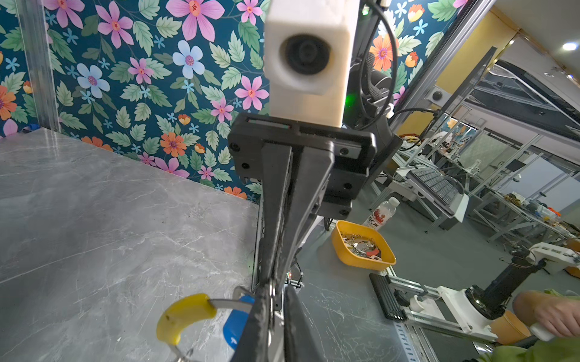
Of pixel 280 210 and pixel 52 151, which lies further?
pixel 52 151

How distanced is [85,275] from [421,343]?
0.905 m

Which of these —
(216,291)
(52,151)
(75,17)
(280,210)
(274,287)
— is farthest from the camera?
(52,151)

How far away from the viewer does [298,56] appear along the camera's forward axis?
95 millimetres

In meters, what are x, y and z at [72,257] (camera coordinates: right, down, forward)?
(-0.417, 0.140, 0.410)

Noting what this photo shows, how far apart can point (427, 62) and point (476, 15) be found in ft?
0.401

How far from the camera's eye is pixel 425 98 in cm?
61.5

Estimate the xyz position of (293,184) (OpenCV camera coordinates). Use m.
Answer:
(0.009, 0.001, 0.132)

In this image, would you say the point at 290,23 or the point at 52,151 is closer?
the point at 290,23

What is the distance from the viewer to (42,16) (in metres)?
0.524

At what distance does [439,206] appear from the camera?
0.548 meters

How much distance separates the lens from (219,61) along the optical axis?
0.586m

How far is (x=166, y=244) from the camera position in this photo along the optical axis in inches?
20.18

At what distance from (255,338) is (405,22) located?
73.5cm

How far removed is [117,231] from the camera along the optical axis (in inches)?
19.08

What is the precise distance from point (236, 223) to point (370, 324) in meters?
0.491

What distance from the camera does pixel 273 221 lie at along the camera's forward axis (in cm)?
11.8
